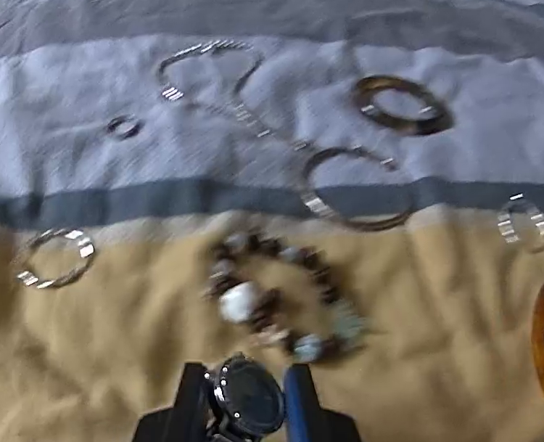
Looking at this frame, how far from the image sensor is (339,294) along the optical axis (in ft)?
0.686

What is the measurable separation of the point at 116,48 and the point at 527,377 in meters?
0.370

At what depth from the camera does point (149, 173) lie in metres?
0.242

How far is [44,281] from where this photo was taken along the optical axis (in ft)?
0.631

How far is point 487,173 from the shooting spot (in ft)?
0.932

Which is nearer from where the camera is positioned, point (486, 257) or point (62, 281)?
point (62, 281)

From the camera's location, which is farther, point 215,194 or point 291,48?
point 291,48

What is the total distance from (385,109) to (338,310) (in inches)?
7.16

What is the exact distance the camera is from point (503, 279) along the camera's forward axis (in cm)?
22.8

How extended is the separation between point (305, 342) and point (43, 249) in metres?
0.139

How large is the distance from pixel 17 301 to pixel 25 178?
82 millimetres

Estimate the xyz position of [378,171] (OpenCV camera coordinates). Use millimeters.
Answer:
(67, -32, 274)

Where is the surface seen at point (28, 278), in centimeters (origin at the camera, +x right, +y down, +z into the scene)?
(-11.9, 2.6, 19.4)

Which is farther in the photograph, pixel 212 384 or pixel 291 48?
pixel 291 48

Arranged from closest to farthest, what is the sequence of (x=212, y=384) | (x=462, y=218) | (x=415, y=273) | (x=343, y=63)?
(x=212, y=384) → (x=415, y=273) → (x=462, y=218) → (x=343, y=63)

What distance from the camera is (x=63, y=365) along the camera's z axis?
0.168 m

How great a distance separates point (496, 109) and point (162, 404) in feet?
1.132

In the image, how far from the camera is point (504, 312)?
214 mm

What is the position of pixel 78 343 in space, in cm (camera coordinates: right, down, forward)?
(-8.4, 5.2, 17.5)

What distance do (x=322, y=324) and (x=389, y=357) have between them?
35mm

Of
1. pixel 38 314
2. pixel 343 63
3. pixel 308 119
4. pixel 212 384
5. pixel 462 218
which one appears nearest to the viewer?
pixel 212 384

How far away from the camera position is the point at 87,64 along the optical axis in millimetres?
316

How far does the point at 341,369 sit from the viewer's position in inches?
7.32
